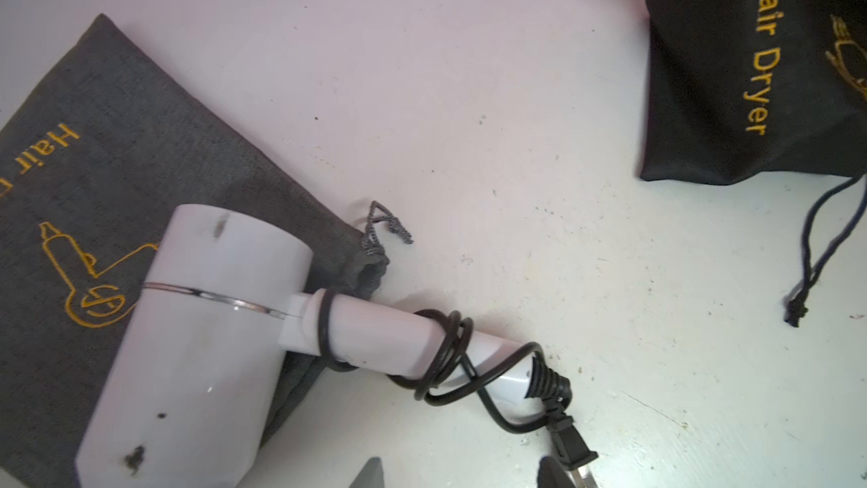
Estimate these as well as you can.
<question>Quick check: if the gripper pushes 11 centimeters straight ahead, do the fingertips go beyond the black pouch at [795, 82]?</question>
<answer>No.</answer>
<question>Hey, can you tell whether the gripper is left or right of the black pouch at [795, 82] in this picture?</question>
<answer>Left.</answer>
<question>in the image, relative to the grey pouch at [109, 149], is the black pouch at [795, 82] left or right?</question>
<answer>Right.</answer>
